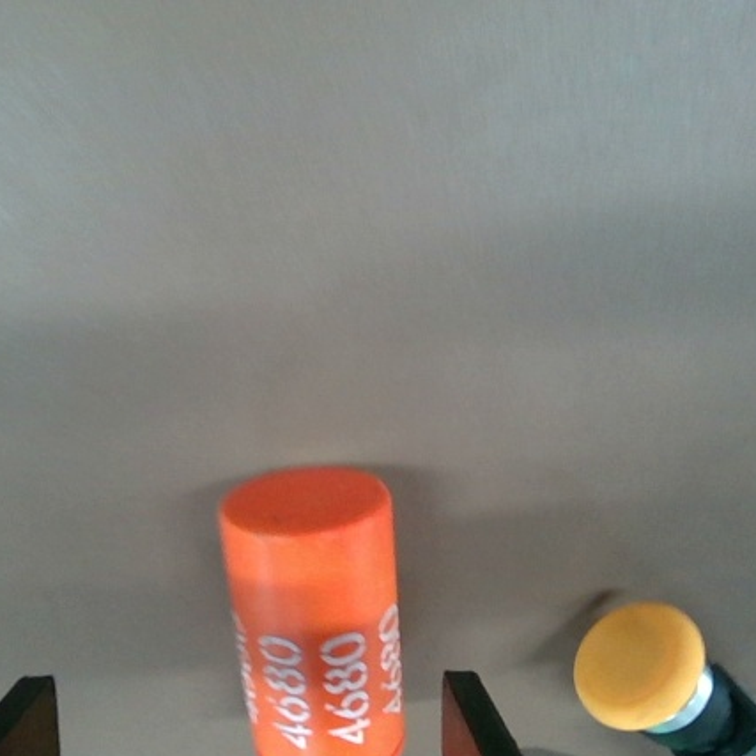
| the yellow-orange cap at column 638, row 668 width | 3.7 cm |
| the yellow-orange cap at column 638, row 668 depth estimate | 19.0 cm |
